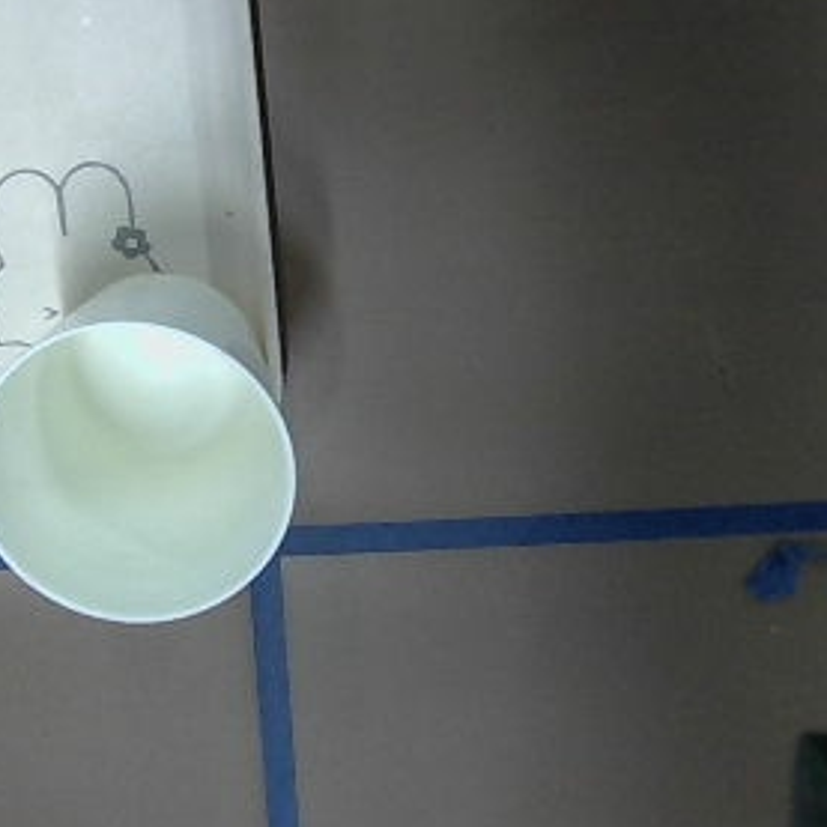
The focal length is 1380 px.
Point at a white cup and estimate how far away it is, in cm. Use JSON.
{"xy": [132, 455], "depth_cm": 40.7}
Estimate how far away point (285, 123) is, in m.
0.390
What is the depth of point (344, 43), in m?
0.384
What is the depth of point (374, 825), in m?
0.448
